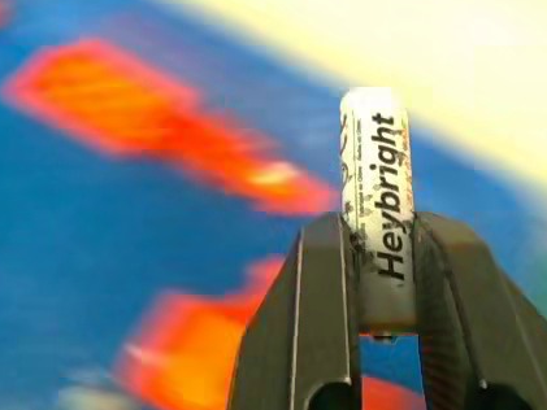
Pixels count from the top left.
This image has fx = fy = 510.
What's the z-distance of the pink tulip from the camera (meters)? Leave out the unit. not visible
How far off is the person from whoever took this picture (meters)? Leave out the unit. not in the image
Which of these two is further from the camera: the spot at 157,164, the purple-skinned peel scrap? not in frame
